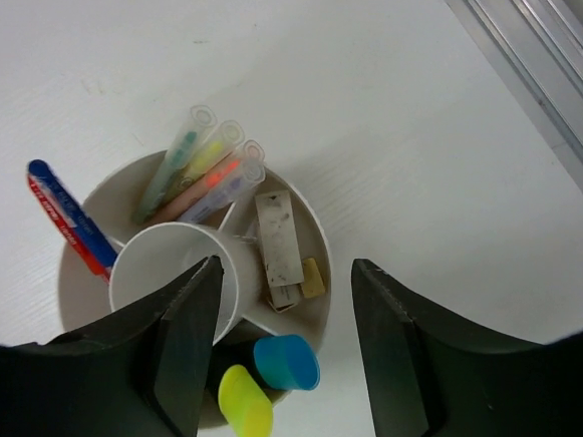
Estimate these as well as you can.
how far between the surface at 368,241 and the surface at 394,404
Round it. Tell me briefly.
8 inches or so.
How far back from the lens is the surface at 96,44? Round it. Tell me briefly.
Its depth is about 12 inches.
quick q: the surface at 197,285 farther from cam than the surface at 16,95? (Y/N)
N.
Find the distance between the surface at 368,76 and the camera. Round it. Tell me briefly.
It's 12 inches away.
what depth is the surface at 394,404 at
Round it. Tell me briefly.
The surface at 394,404 sits about 4 inches away.
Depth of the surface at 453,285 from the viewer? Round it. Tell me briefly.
Estimated at 11 inches.
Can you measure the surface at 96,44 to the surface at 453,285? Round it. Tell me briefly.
I get 13 inches.
